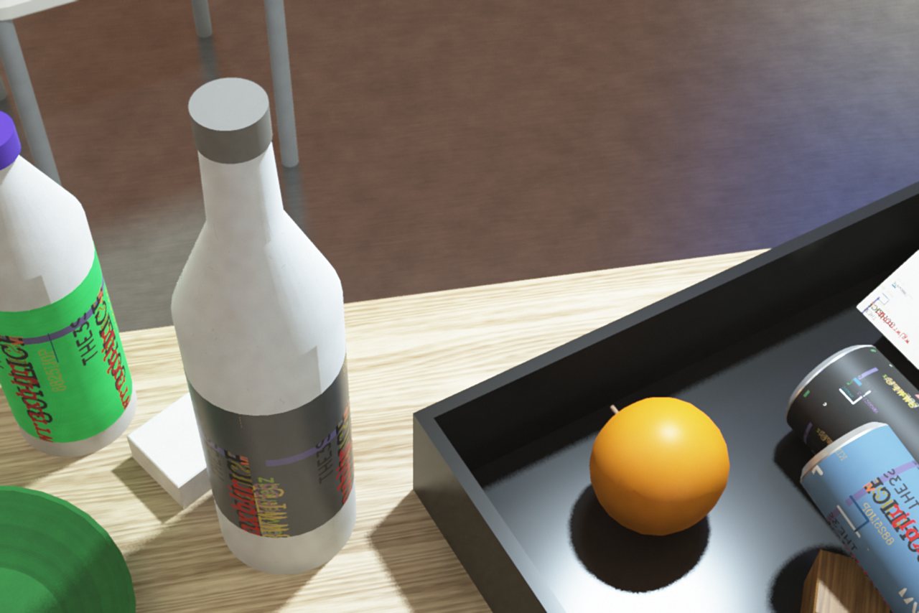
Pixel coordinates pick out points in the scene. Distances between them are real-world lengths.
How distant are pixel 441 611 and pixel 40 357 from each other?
0.25 metres

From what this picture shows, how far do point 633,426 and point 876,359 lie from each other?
15.1 cm

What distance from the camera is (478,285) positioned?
6.453ft

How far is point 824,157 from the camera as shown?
217.1cm

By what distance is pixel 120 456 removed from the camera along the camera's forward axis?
2.412ft

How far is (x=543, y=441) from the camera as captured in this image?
74.6cm

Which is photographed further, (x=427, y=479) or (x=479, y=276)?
(x=479, y=276)

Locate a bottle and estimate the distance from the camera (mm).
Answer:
(263, 349), 544 mm

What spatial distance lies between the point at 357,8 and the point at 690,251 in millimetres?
818

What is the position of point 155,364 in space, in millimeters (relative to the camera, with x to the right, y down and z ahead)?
(-185, 35, 778)

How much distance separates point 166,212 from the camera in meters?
2.05

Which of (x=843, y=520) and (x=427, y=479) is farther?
(x=427, y=479)

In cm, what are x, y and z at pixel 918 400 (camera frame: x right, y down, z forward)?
(25.0, 5.1, 69.5)

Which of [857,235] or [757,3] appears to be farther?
[757,3]

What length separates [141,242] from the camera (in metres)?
2.00

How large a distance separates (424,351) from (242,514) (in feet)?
0.60

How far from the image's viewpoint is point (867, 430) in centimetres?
63.6

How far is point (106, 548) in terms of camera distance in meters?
0.67
